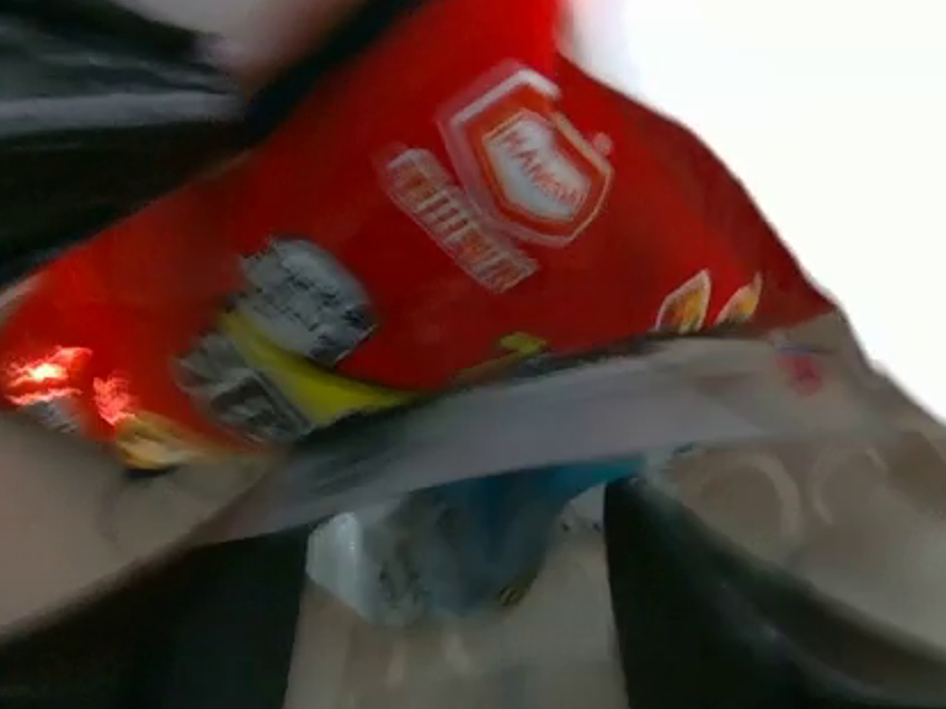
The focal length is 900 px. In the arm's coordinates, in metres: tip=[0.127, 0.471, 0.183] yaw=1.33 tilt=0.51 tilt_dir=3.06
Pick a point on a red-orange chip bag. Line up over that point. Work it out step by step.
Red-orange chip bag: at (462, 209)
Spot straight below the gripper: (502, 250)
Gap right in the picture: about 0.002 m
Gap up in the picture: about 0.050 m
Picture right, in the arm's axes = (cos(yaw), sin(yaw)) = (cos(1.33), sin(1.33)) = (0.238, 0.971)
Picture up, in the arm's axes = (-sin(yaw), cos(yaw)) = (-0.971, 0.238)
Move = gap right * picture right + gap up * picture up = 0.002 * (0.238, 0.971) + 0.050 * (-0.971, 0.238) = (-0.048, 0.014) m
New position = tip + move = (0.127, 0.471) + (-0.048, 0.014) = (0.079, 0.485) m
Distance to move = sqrt((-0.048)^2 + 0.014^2) = 0.050 m
Lined up before moving (within 0.02 m)? 0.050 >= 0.02, so no
